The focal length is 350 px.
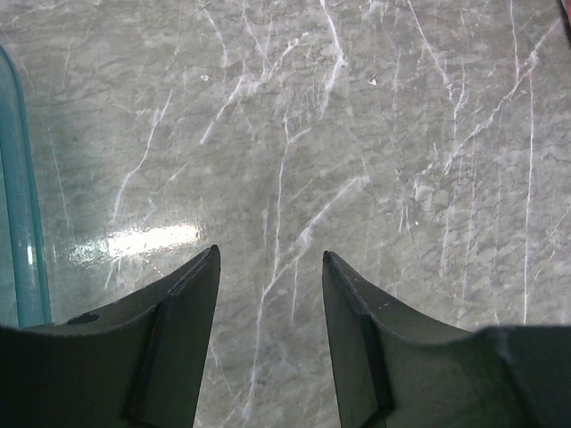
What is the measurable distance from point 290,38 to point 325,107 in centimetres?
8.1

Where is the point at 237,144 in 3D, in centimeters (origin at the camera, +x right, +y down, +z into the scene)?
(-4.4, -6.8, 33.1)

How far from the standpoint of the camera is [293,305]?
319 millimetres

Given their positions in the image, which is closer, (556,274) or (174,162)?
(174,162)

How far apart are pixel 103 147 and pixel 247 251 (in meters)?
0.156

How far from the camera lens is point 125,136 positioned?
30.9 cm

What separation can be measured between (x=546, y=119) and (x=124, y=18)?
48.7 cm

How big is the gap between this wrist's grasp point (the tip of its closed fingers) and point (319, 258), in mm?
188

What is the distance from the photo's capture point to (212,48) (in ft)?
1.116

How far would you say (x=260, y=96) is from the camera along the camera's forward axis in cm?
34.3

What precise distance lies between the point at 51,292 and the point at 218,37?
27.5 cm

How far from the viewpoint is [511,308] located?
0.371 metres

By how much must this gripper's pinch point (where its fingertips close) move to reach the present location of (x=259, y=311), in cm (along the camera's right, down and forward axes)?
(-1.6, 6.7, 16.2)

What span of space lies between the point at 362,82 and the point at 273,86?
0.324ft

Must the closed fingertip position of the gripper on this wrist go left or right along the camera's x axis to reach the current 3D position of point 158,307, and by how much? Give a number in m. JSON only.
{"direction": "left", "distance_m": 0.025}

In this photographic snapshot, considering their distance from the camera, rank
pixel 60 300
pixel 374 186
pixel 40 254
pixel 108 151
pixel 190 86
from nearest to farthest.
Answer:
pixel 40 254, pixel 60 300, pixel 108 151, pixel 190 86, pixel 374 186

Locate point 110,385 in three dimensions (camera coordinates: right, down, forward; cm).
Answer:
(-3.1, 3.0, 6.1)

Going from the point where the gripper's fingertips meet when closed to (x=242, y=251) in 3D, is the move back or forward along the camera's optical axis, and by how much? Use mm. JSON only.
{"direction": "forward", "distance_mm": 167}

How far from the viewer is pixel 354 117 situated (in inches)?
14.32

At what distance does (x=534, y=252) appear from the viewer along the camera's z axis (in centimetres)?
38.9

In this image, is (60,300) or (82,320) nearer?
(82,320)

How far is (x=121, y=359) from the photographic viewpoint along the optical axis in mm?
63

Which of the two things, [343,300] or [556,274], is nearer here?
[343,300]

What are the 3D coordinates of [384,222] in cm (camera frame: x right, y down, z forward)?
(10.2, 0.6, 35.3)

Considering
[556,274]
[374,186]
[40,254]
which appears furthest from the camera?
[556,274]

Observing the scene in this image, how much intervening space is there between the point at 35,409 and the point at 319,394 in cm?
30.4

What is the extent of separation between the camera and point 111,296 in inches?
11.28
